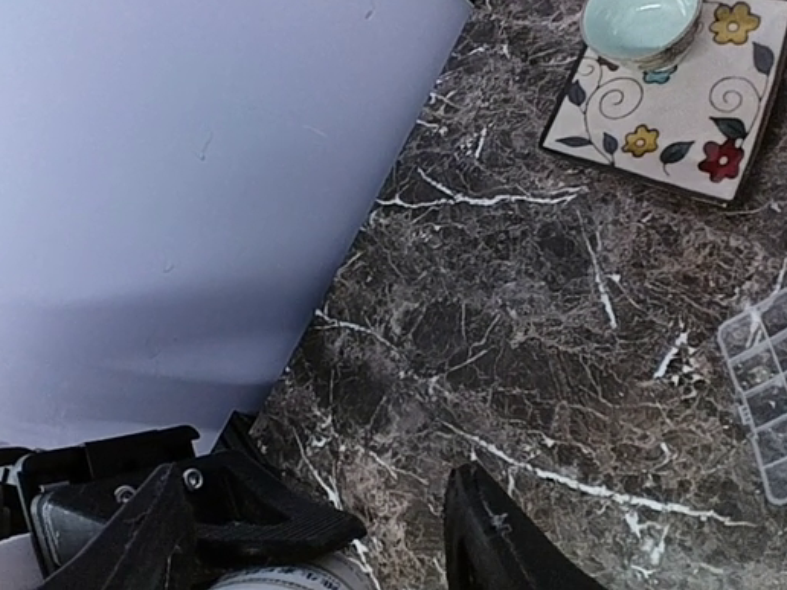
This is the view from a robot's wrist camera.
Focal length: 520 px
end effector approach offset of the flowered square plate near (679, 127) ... 0.298 m
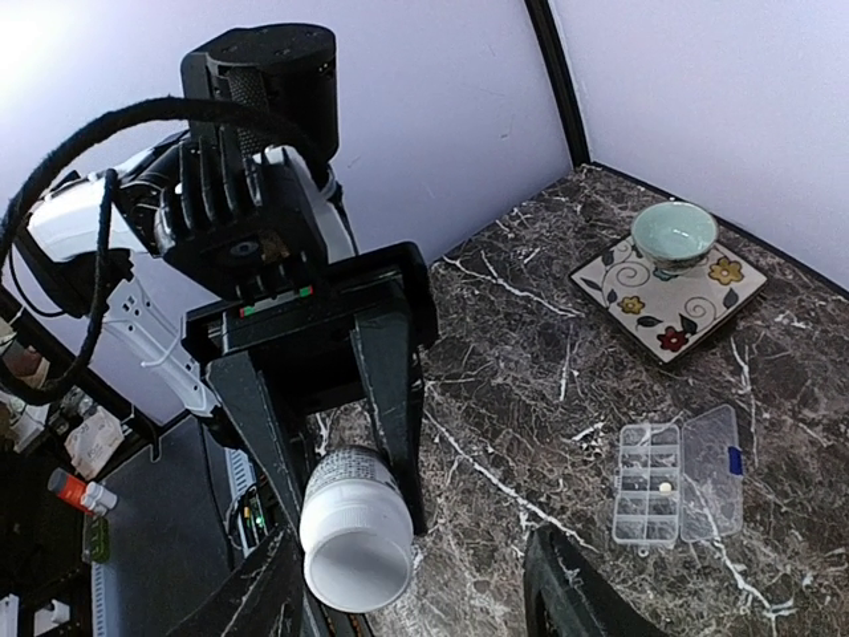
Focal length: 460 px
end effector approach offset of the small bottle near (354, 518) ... 0.012 m
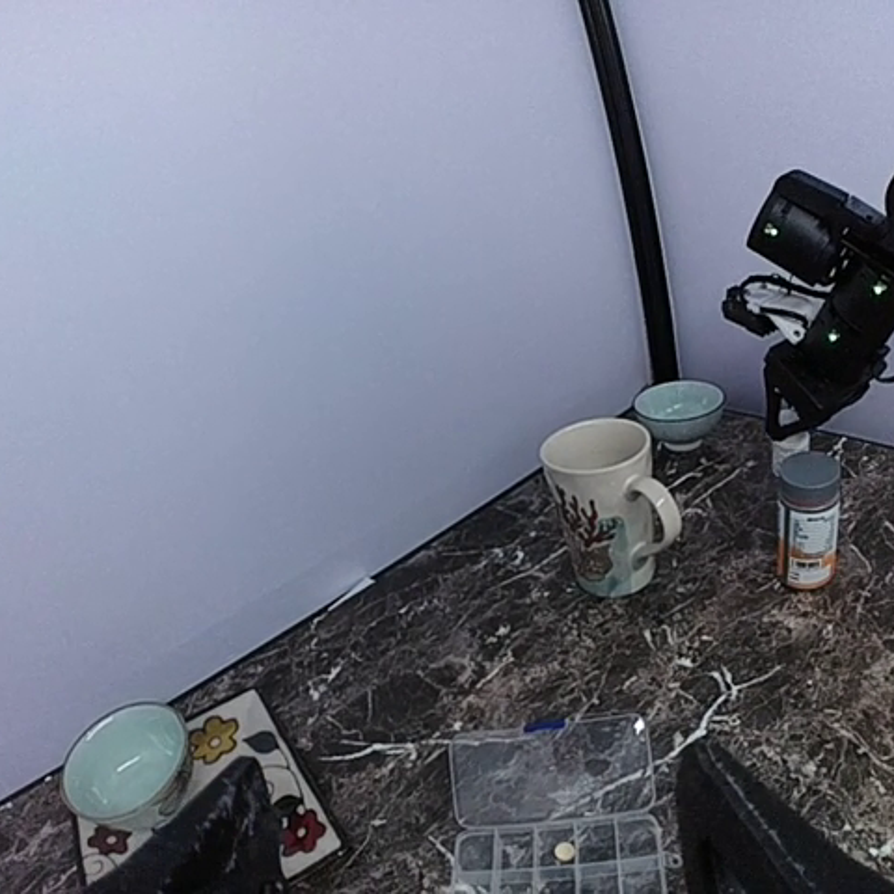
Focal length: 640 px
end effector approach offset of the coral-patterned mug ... 0.372 m
